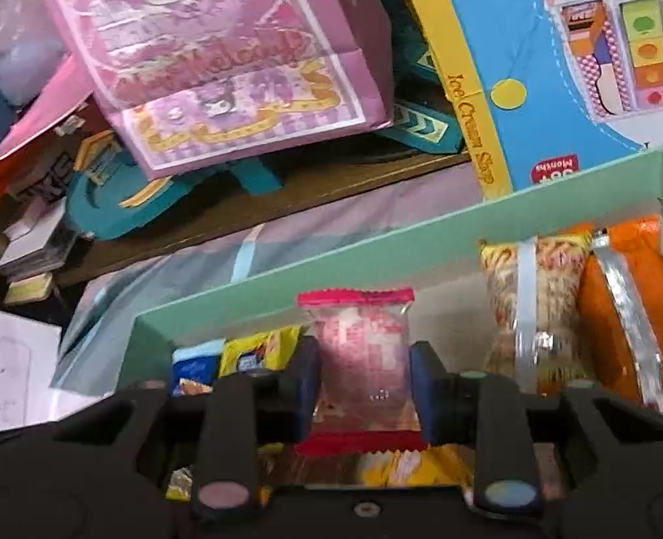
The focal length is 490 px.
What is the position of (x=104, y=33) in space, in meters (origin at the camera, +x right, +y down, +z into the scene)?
(-0.155, -0.153, 0.273)

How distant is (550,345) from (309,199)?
0.256m

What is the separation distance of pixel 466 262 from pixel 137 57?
25.2cm

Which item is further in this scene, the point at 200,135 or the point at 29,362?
the point at 29,362

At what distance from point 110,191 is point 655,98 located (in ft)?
1.697

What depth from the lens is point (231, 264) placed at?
1.412 feet

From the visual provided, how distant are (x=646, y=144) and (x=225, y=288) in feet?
0.969

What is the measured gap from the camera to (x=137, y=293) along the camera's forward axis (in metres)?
0.473

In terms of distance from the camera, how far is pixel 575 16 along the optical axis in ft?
0.675

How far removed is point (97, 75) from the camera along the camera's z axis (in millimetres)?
310

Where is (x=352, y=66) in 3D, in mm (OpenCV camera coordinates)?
(12, -122, 277)

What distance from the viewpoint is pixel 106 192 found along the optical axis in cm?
51.2

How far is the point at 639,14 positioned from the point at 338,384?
0.235 m

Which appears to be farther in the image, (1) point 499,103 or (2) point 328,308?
(1) point 499,103

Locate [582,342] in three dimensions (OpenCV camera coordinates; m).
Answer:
(0.122, 0.038, 0.216)

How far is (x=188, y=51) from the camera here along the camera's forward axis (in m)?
0.274

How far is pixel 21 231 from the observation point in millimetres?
605

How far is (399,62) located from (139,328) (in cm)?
30.4

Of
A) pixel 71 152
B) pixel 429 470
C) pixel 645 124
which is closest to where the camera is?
pixel 429 470

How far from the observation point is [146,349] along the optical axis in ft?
1.179

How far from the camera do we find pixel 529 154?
11.24 inches

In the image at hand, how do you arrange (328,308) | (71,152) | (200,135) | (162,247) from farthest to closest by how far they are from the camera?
(71,152)
(162,247)
(200,135)
(328,308)
